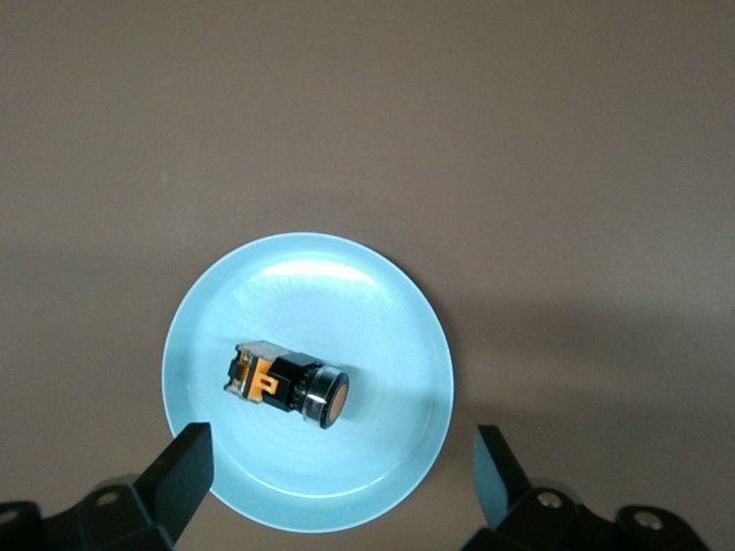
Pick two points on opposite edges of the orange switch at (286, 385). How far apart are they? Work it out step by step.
Real span ≈ 3.5 cm
Opposite edges: (278, 407), (299, 352)
Span in pixels = √((299 - 278)² + (407 - 352)²) = 59 px
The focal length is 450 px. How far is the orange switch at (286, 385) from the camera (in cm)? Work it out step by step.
Depth = focal length × real span / span in pixels = 450 × 3.5 / 59 = 26.7 cm
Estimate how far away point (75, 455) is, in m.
0.32
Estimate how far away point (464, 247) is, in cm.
27.8
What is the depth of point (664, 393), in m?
0.26
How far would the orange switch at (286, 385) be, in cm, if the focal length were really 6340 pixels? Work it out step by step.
Depth = focal length × real span / span in pixels = 6340 × 3.5 / 59 = 376.1 cm
